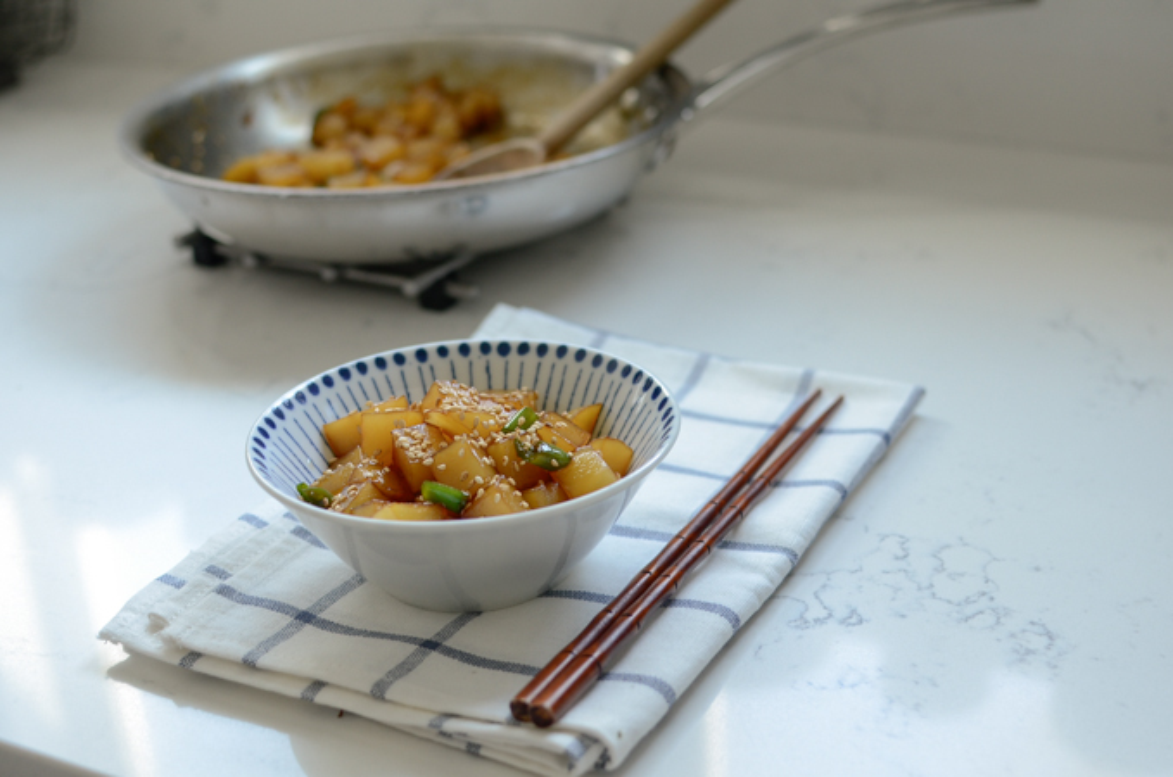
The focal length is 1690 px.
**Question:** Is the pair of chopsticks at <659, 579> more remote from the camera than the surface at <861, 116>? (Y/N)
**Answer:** N

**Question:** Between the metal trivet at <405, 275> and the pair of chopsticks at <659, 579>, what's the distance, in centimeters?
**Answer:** Just about 28.4 cm.

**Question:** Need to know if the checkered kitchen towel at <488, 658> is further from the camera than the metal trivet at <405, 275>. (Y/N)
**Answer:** N

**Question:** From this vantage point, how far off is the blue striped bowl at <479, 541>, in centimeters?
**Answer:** Somewhere near 50.1 cm.

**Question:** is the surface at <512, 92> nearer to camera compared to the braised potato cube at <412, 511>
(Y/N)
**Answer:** N

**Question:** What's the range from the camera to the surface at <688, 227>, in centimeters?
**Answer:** The depth is 85.6 cm.

